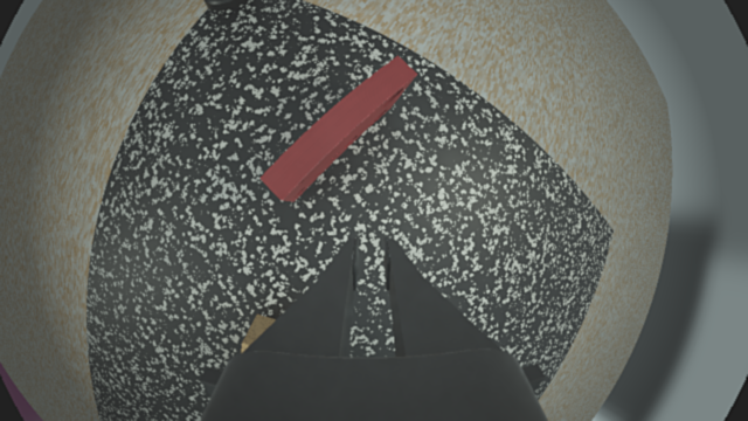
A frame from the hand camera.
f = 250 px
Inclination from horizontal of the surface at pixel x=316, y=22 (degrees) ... 0
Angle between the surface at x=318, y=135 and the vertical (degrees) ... 90
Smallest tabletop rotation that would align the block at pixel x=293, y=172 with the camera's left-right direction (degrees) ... 46
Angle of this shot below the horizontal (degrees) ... 78
